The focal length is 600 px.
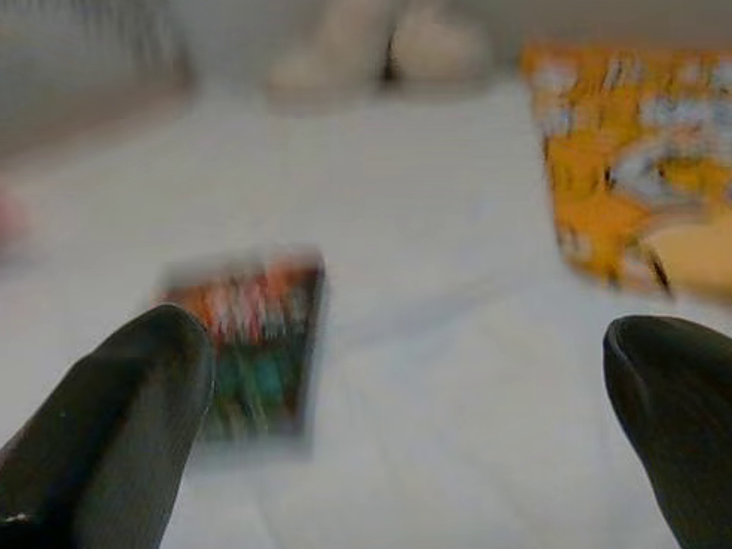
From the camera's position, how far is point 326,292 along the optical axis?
0.52 metres

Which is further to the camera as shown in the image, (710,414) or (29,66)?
(29,66)

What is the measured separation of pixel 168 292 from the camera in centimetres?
53.0

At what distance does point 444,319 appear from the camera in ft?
1.53

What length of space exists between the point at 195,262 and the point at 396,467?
328 millimetres

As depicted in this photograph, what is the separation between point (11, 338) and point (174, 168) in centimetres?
42.8

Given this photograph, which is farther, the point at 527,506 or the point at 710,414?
the point at 527,506

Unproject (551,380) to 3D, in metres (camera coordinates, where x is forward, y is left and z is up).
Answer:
(0.393, -0.120, -0.069)

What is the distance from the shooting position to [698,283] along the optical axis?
44.9cm

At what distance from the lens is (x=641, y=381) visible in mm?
90

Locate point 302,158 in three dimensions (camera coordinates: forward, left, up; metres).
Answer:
(0.863, 0.091, 0.164)

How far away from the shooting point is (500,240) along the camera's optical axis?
57.9 cm

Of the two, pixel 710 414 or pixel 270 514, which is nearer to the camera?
pixel 710 414

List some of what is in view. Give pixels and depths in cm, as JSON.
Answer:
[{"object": "book", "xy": [246, 339], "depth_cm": 44.7}, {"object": "quilt", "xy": [676, 167], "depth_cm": 67.3}]

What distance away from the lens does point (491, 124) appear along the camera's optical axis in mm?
920

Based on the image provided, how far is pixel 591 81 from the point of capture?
106.9 cm

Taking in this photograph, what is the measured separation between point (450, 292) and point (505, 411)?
0.14 m
